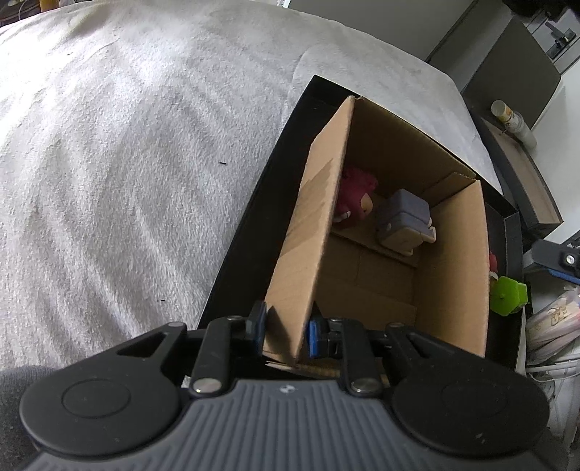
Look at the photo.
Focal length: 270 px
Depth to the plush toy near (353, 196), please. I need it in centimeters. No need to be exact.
19 centimeters.
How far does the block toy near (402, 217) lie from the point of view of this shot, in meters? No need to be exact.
0.19 meters.
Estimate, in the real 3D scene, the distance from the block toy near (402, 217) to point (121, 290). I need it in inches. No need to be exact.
8 inches.
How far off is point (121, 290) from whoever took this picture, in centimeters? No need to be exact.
14 centimeters.
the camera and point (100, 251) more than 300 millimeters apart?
Nope.
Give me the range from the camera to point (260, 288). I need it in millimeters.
179 millimeters.
